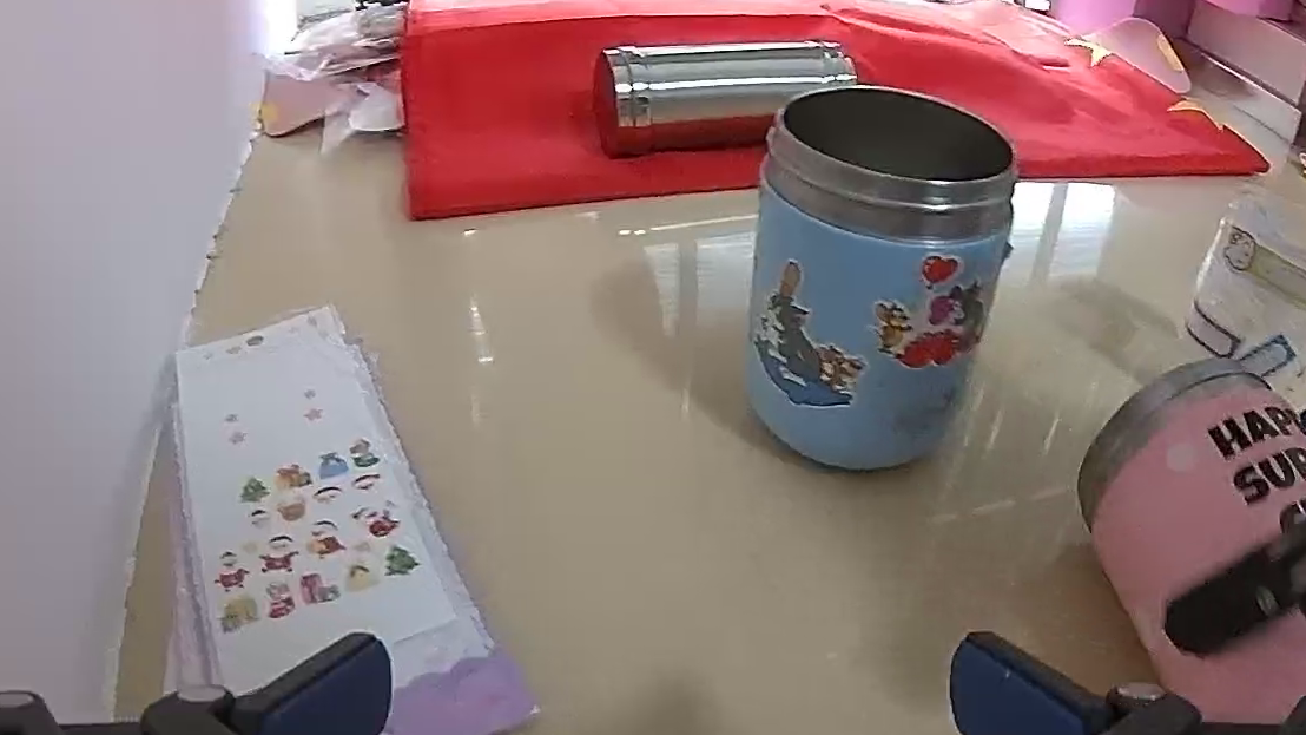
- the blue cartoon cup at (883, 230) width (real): 73 mm
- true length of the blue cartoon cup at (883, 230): 127 mm
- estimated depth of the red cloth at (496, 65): 514 mm
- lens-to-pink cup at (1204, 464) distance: 204 mm
